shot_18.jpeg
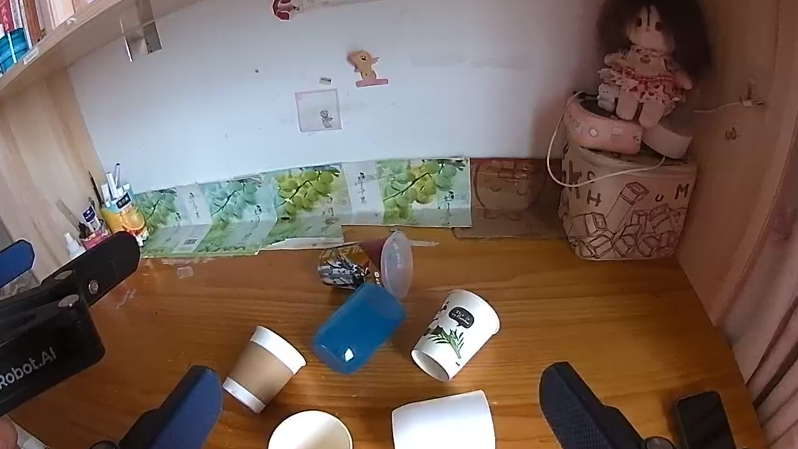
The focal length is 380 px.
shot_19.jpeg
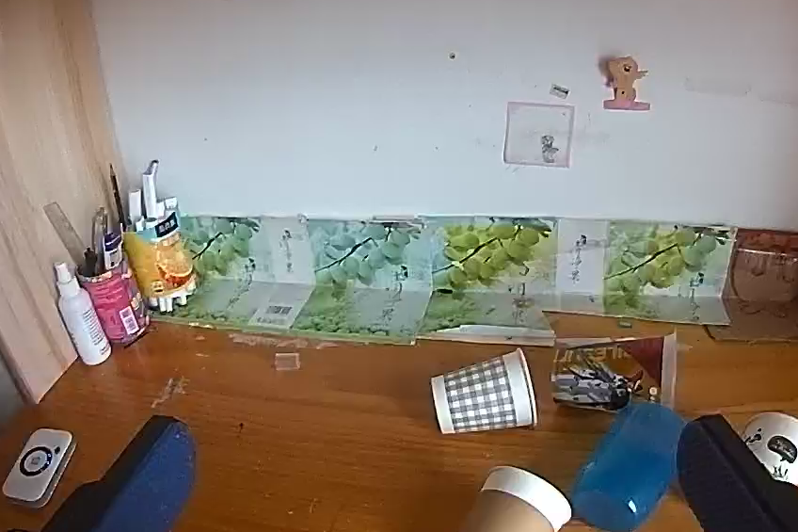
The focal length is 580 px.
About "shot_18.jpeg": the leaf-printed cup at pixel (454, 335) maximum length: 4.1 in
